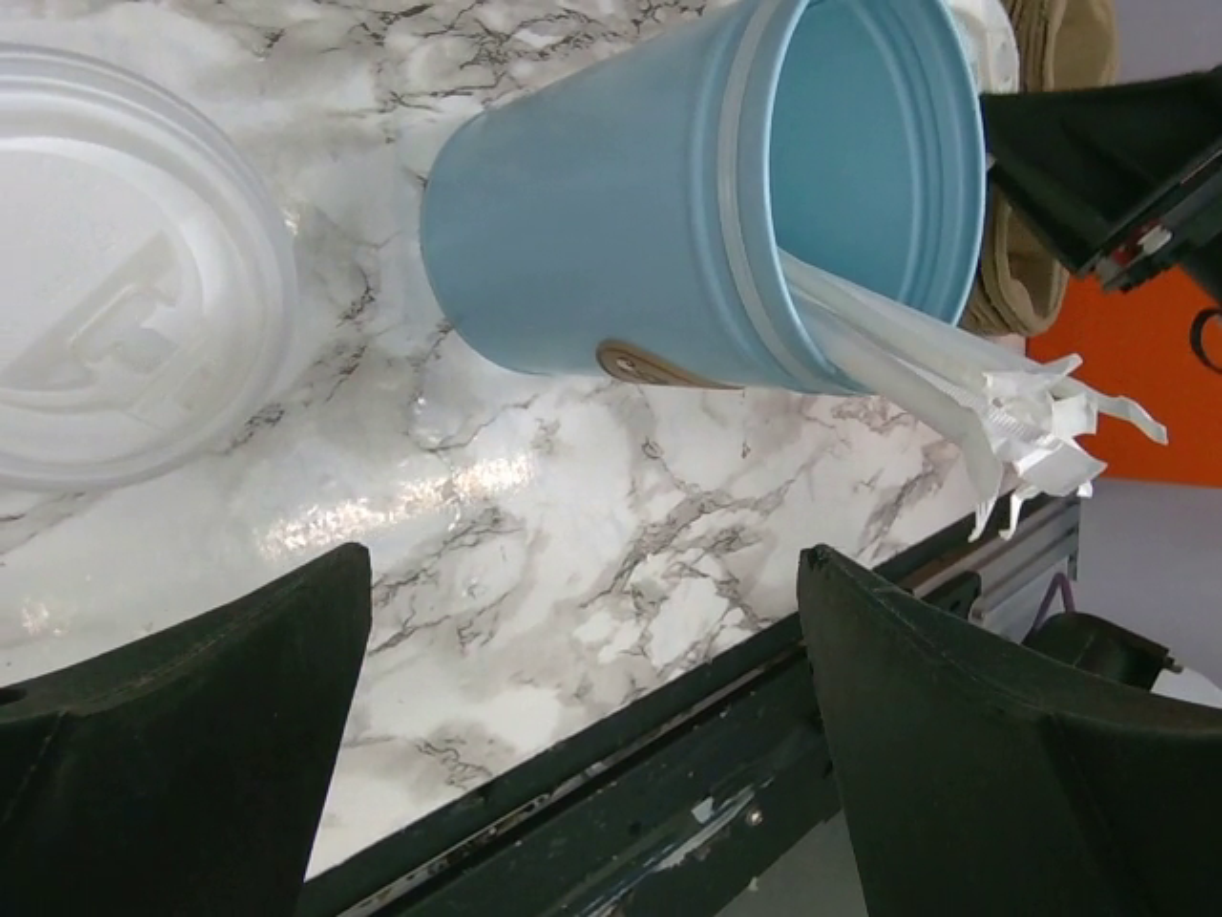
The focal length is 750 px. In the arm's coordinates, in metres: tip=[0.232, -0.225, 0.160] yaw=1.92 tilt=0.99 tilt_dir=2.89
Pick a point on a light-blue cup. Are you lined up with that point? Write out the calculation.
Light-blue cup: at (608, 214)
Going straight down, the gripper lands at: (323, 484)
Offset right in the image ≈ 0.040 m
Offset up in the image ≈ 0.079 m
Image right, in the arm's axes = (cos(yaw), sin(yaw)) = (cos(1.92), sin(1.92)) = (-0.342, 0.940)
Image up, in the arm's axes = (-sin(yaw), cos(yaw)) = (-0.940, -0.342)
Move = offset right × image right + offset up × image up = 0.040 × (-0.342, 0.940) + 0.079 × (-0.940, -0.342) = (-0.088, 0.011) m
Target = tip + move = (0.232, -0.225) + (-0.088, 0.011) = (0.144, -0.214) m
Distance to move = √((-0.088)² + 0.011²) = 0.089 m
Lined up (within 0.02 m)? 0.089 ≥ 0.02, so no
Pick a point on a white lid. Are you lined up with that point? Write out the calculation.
White lid: at (146, 247)
Going straight down, the gripper lands at: (323, 484)
Offset right in the image ≈ -0.057 m
Offset up in the image ≈ 0.068 m
Image right, in the arm's axes = (cos(yaw), sin(yaw)) = (cos(1.92), sin(1.92)) = (-0.342, 0.940)
Image up, in the arm's axes = (-sin(yaw), cos(yaw)) = (-0.940, -0.342)
Move = offset right × image right + offset up × image up = -0.057 × (-0.342, 0.940) + 0.068 × (-0.940, -0.342) = (-0.044, -0.077) m
Target = tip + move = (0.232, -0.225) + (-0.044, -0.077) = (0.188, -0.302) m
Distance to move = √((-0.044)² + (-0.077)²) = 0.089 m
Lined up (within 0.02 m)? 0.089 ≥ 0.02, so no
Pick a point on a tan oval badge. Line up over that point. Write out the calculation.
Tan oval badge: at (625, 362)
Going straight down, the gripper lands at: (323, 484)
Offset right in the image ≈ 0.062 m
Offset up in the image ≈ 0.041 m
Image right, in the arm's axes = (cos(yaw), sin(yaw)) = (cos(1.92), sin(1.92)) = (-0.342, 0.940)
Image up, in the arm's axes = (-sin(yaw), cos(yaw)) = (-0.940, -0.342)
Move = offset right × image right + offset up × image up = 0.062 × (-0.342, 0.940) + 0.041 × (-0.940, -0.342) = (-0.060, 0.044) m
Target = tip + move = (0.232, -0.225) + (-0.060, 0.044) = (0.172, -0.181) m
Distance to move = √((-0.060)² + 0.044²) = 0.074 m
Lined up to begin with (within 0.02 m)? 0.074 ≥ 0.02, so no
